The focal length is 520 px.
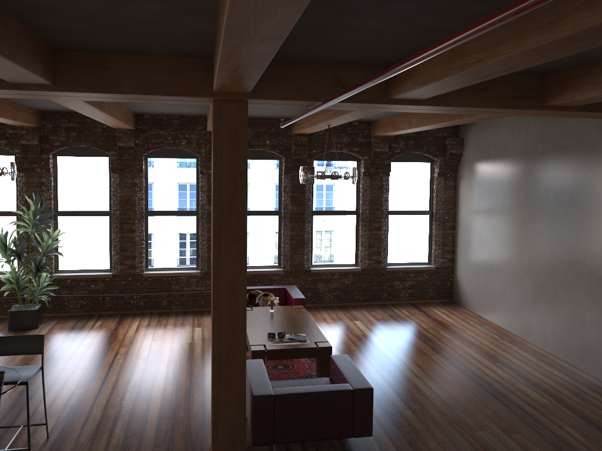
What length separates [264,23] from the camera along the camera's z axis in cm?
214

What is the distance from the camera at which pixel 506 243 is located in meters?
8.29

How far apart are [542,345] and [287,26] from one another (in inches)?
270

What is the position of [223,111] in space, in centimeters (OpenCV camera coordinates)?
(-64, -74, 431)

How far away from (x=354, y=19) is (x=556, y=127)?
17.1 feet

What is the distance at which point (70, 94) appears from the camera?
4.11 metres

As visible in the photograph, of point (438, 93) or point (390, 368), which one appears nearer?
point (438, 93)

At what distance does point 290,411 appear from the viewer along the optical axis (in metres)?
4.47

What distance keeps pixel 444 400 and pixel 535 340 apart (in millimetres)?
2609

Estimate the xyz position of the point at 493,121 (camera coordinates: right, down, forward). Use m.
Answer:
(3.20, -1.33, 8.66)

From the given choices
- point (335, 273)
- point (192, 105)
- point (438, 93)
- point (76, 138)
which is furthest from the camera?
point (335, 273)

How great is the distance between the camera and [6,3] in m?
2.79

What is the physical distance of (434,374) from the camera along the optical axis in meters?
6.43

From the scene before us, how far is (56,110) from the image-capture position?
27.4 feet

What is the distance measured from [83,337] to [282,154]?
170 inches

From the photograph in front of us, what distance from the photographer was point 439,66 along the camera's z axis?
347 cm

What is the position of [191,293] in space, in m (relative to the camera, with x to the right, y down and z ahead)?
(-1.91, 1.62, 9.11)

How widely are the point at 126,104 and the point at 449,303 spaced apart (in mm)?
6721

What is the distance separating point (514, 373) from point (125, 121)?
247 inches

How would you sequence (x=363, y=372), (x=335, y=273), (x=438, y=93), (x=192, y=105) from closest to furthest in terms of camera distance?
(x=438, y=93) < (x=363, y=372) < (x=192, y=105) < (x=335, y=273)

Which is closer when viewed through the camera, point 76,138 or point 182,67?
point 182,67

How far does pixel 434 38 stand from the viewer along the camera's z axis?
3.41 m

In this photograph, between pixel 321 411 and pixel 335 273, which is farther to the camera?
pixel 335 273
